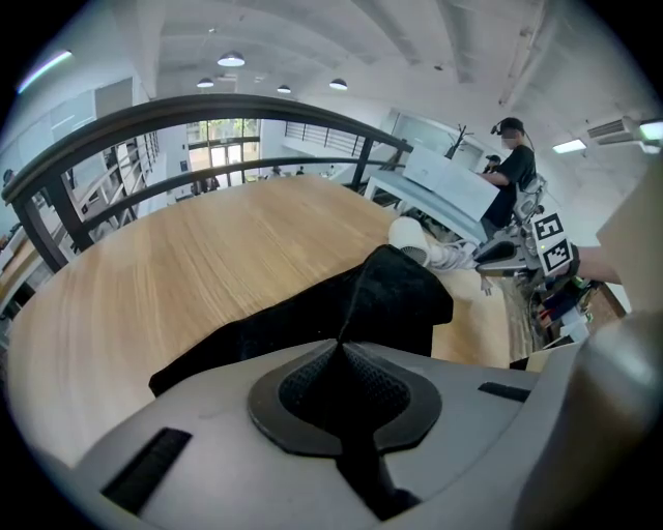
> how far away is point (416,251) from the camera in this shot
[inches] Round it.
around 10 in
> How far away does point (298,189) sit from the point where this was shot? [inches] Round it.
around 17 in
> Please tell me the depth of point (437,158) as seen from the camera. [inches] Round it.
around 33 in
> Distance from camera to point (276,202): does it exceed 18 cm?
yep
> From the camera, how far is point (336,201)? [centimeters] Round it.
around 44 cm
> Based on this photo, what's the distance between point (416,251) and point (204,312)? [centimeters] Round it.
around 32 cm
